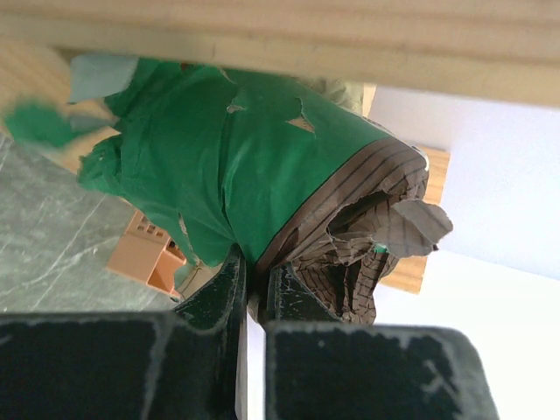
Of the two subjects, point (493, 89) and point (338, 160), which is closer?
point (493, 89)

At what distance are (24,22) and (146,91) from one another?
4.9 centimetres

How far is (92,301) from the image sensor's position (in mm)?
569

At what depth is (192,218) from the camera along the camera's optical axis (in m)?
0.144

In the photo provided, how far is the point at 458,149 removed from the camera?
46.4 centimetres

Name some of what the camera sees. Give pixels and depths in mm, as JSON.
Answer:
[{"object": "green-and-brown wrapped paper towel roll", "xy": [254, 165], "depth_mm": 125}]

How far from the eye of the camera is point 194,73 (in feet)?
0.506

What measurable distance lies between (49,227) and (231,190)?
0.449m

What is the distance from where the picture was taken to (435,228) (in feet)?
0.421

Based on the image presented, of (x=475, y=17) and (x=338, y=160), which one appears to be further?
(x=338, y=160)

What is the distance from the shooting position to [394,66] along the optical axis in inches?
3.44

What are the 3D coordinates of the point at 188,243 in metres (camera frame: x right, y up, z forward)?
(-0.041, -0.014, 0.156)

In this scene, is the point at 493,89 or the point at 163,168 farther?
the point at 163,168

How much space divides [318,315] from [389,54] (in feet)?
0.219

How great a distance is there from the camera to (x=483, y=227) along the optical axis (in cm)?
62.3

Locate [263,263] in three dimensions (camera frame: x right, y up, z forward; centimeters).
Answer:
(-0.5, -1.7, 11.6)

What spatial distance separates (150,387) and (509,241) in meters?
0.749

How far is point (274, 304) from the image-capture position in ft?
0.272
